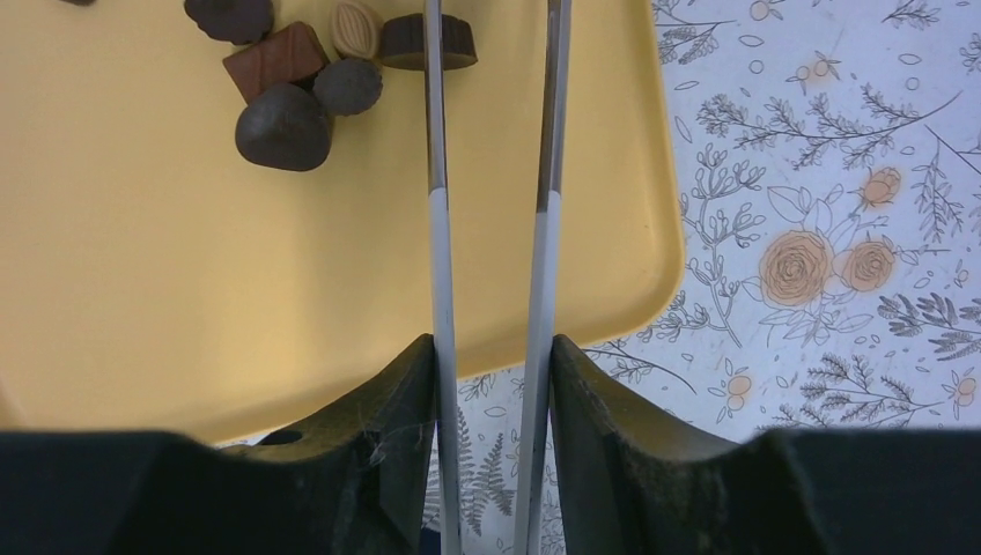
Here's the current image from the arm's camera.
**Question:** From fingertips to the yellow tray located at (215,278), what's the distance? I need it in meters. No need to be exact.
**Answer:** 0.14 meters

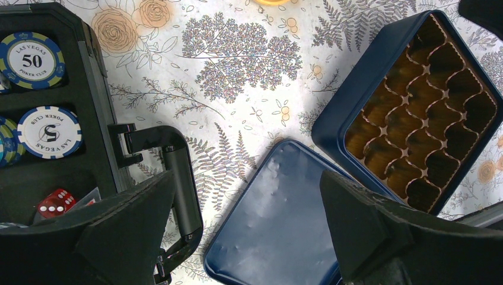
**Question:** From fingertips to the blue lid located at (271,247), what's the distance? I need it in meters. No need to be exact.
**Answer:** 0.20 meters

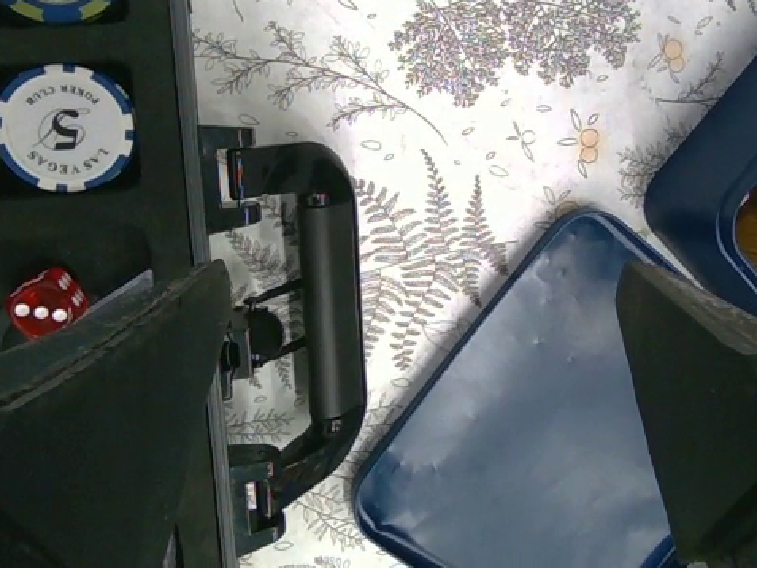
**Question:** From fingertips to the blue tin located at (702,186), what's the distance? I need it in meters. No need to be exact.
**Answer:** 0.20 meters

